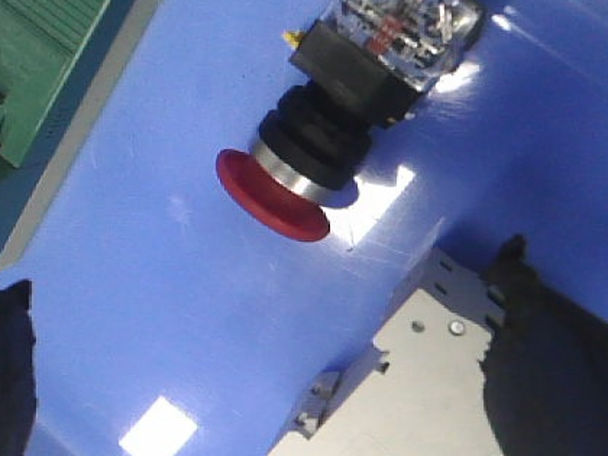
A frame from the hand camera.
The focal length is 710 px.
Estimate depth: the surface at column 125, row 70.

About 22.9 centimetres.

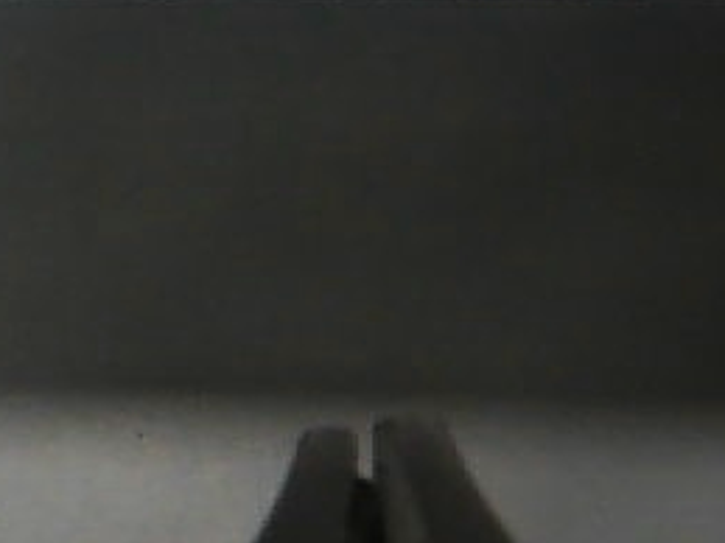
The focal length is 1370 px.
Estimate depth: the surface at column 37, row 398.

About 117.8 centimetres.

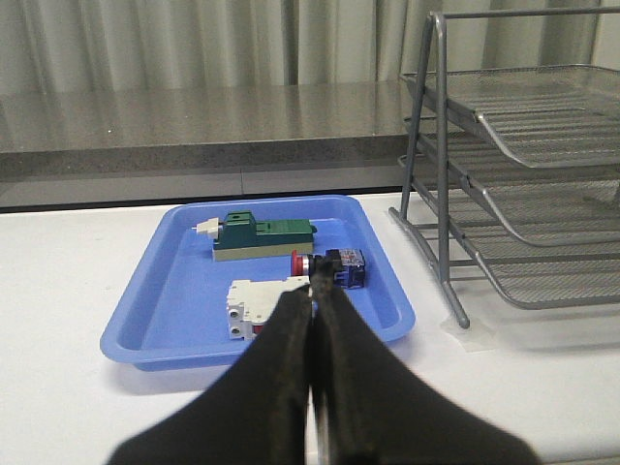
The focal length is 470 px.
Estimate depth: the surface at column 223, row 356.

About 38.1 centimetres.

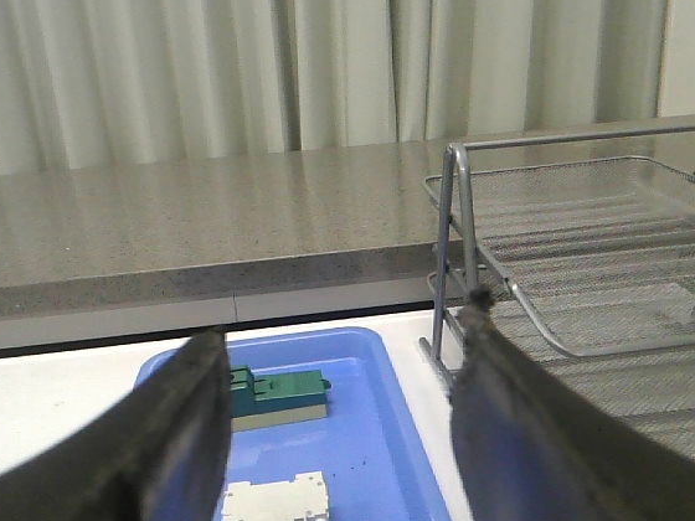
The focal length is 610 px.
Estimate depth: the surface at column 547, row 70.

About 139.0 centimetres.

